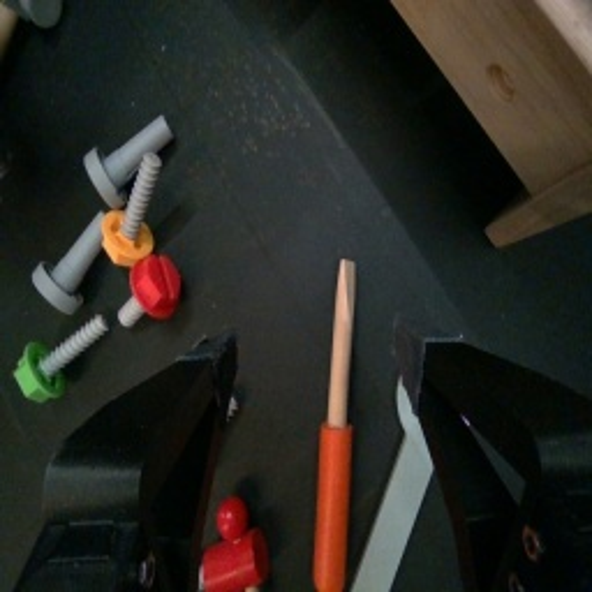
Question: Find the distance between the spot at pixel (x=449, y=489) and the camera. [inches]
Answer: 4.2 in

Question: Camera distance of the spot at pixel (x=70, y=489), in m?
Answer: 0.071 m

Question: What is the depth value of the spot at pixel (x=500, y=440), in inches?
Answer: 3.2 in

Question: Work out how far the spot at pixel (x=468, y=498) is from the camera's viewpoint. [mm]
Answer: 102 mm

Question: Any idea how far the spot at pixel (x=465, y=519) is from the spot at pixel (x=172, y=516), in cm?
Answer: 8.2 cm

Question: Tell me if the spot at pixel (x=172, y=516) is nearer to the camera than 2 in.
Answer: no

